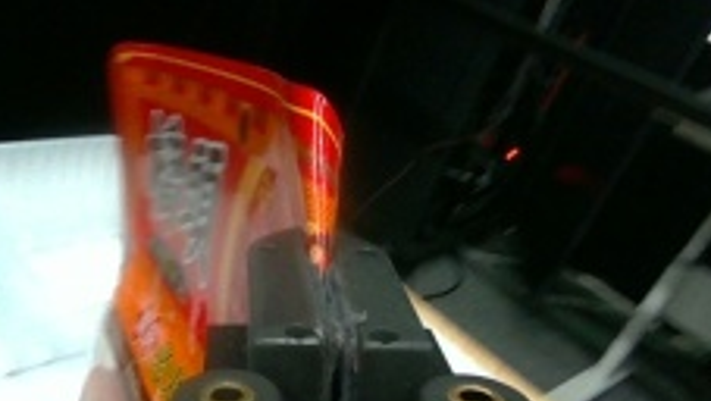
**Quick one: the spot at pixel (518, 230) nearer the lens than the spot at pixel (656, 104)? Reply YES or NO.**
NO

**Is it the spot at pixel (76, 270) or the spot at pixel (455, 242) that's closer to the camera?**
spot at pixel (76, 270)

**What's the distance to the spot at pixel (1, 170) from the camera position (meters)? Round it. Digits only.**
0.5

**Please tell me the depth of the spot at pixel (615, 299) as seen from the camera. (Unit: meters) Round it. Digits only.**
2.3

**Depth reading at the spot at pixel (386, 36) (meters)? Round it. Digits only.**
1.7

